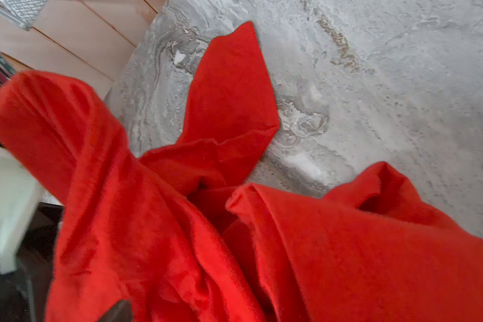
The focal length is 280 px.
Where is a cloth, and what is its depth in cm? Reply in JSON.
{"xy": [179, 249], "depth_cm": 16.0}
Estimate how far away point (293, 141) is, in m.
0.254
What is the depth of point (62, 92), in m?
0.160
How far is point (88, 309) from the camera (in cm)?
14.1
